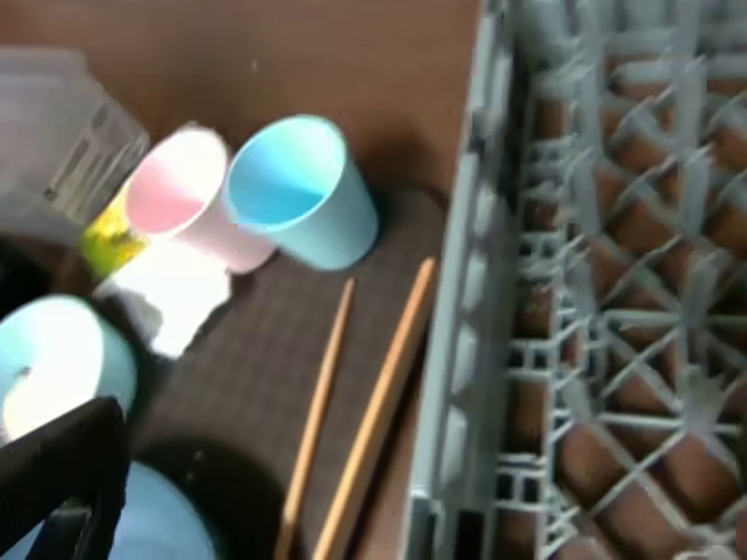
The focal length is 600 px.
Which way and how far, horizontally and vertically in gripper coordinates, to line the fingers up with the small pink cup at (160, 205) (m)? left 0.18 m; down 0.08 m
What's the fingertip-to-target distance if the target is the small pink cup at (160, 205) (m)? 0.35 m
